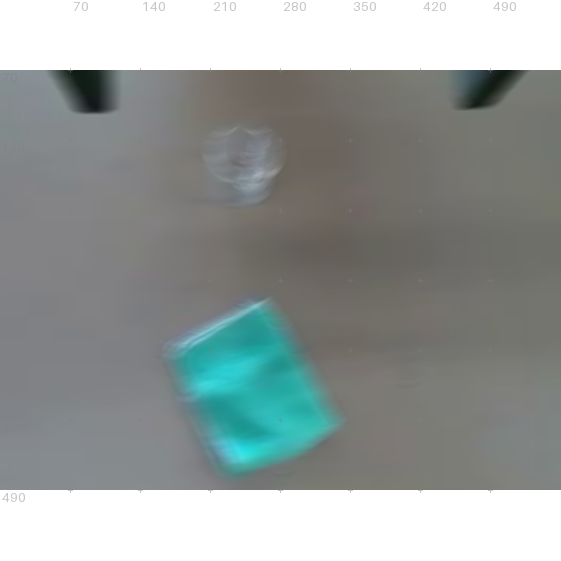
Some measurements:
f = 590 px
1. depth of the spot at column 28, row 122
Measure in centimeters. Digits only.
61.5
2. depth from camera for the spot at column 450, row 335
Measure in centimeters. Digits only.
62.3
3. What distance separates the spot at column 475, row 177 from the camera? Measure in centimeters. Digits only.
67.3
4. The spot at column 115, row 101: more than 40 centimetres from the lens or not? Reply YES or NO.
YES
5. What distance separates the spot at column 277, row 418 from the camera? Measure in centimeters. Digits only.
55.7
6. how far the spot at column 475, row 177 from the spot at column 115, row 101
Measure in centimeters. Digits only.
40.1
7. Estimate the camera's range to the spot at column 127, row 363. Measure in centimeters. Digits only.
56.9
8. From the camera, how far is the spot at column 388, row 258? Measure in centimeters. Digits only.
63.5
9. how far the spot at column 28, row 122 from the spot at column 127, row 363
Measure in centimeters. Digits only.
27.7
